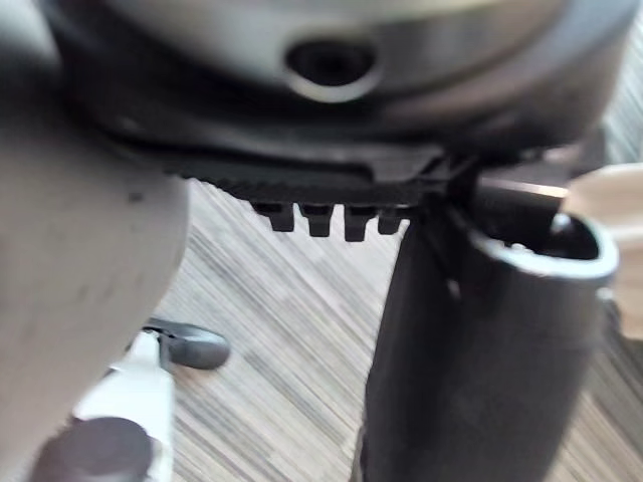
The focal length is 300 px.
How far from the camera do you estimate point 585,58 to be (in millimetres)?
40

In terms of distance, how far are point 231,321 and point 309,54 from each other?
57.1 centimetres

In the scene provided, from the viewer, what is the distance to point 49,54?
45 mm

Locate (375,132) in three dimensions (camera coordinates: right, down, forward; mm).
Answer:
(7, -20, 49)

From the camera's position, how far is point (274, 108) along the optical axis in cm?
4.7

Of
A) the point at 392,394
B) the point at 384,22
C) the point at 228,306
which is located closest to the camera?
the point at 384,22

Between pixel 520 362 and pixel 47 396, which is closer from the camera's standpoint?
pixel 520 362

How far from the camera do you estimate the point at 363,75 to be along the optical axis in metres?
0.04

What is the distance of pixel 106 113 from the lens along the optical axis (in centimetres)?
5.0

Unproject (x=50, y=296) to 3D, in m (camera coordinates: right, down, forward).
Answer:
(-0.065, 0.009, 0.068)

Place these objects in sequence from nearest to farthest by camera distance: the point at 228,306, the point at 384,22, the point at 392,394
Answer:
the point at 384,22, the point at 392,394, the point at 228,306

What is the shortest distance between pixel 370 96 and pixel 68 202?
0.212ft

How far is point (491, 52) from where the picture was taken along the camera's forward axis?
0.04 m

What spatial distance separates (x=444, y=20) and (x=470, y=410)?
0.198 feet

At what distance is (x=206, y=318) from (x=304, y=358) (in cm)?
20.6

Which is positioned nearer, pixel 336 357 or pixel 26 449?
pixel 26 449

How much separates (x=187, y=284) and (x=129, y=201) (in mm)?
511

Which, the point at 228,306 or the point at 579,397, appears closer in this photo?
the point at 579,397

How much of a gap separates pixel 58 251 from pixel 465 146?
0.280ft

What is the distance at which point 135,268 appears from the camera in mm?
89

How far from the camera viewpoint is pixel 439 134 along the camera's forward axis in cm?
4.9

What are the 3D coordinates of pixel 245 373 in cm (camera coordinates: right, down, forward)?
(-17.0, 22.3, 57.1)

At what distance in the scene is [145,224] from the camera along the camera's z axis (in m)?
0.09
